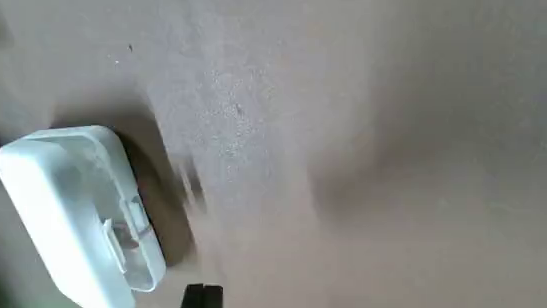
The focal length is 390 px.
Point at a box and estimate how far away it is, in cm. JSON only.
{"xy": [71, 217], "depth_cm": 20.3}
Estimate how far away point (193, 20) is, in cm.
16.6
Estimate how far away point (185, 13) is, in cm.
16.6
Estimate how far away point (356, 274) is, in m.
0.190
